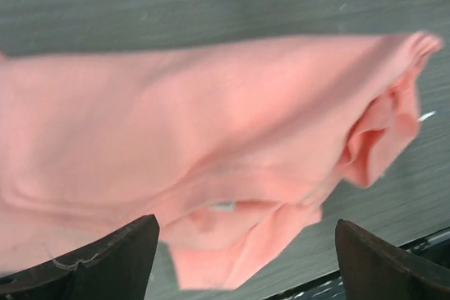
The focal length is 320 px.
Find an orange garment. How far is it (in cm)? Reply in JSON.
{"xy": [103, 140], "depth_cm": 23.4}
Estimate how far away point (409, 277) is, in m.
0.08
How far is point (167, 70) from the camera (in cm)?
24.0
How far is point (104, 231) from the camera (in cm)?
25.0
